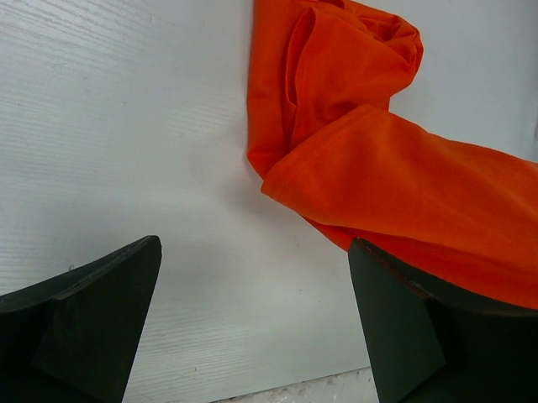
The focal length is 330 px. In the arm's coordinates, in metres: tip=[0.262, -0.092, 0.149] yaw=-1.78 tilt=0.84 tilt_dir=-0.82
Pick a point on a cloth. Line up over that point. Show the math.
Cloth: pixel (449, 206)
Where the gripper would land: (167, 195)
Error right in the picture ~ 0.124 m
Error up in the picture ~ 0.007 m (measured parallel to the ground, though from here the point appears below the landing spot)
Picture right, in the arm's axes = (cos(yaw), sin(yaw)) = (cos(-1.78), sin(-1.78)) = (-0.208, -0.978)
Picture up, in the arm's axes = (-sin(yaw), cos(yaw)) = (0.978, -0.208)
Move = error right * picture right + error up * picture up = 0.124 * (-0.208, -0.978) + 0.007 * (0.978, -0.208) = (-0.019, -0.123) m
New position = tip + move = (0.262, -0.092) + (-0.019, -0.123) = (0.243, -0.215) m
Distance to move = sqrt((-0.019)**2 + (-0.123)**2) = 0.124 m
Lined up before the move (within 0.02 m)? 0.124 >= 0.02, so no
